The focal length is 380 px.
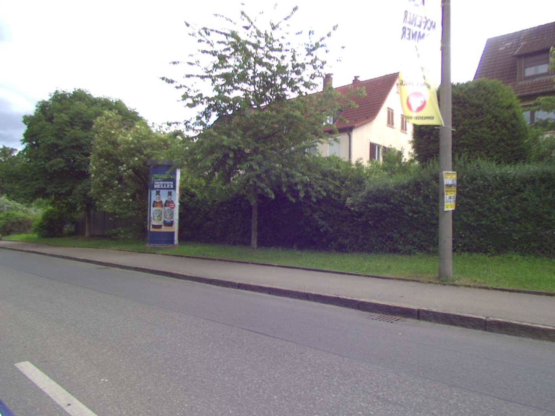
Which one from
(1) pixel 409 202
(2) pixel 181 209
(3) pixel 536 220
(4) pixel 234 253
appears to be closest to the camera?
(3) pixel 536 220

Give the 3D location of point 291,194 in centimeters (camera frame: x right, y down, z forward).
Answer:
(57, -52, 1570)

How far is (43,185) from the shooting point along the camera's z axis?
24648 mm

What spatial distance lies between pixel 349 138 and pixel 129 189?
1341cm

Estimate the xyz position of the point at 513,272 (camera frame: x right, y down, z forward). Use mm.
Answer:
(5330, 1424, 8341)

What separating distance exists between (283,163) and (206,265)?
14.1ft

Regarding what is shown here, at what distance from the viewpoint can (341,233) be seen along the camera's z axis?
14358 millimetres

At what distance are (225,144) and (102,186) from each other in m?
11.1

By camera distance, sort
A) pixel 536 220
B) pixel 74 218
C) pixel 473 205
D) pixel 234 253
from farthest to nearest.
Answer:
pixel 74 218
pixel 234 253
pixel 473 205
pixel 536 220

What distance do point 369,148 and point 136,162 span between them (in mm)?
13989

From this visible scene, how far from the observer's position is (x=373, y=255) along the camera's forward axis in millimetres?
12789

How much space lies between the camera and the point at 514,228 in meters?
10.3

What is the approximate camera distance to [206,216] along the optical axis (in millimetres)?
20076

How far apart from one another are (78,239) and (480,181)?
86.6 feet

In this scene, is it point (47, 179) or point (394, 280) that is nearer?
point (394, 280)

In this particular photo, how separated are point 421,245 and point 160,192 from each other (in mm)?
11430

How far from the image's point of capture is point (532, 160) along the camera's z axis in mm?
12274

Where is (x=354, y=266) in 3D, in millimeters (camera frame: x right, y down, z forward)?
(2134, 1587, 10437)

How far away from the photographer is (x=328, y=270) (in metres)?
10.4

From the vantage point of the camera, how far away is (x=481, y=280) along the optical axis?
7996mm

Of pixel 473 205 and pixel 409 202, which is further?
pixel 409 202

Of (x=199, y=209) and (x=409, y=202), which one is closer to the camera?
(x=409, y=202)

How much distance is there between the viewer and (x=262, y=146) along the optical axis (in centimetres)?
1280
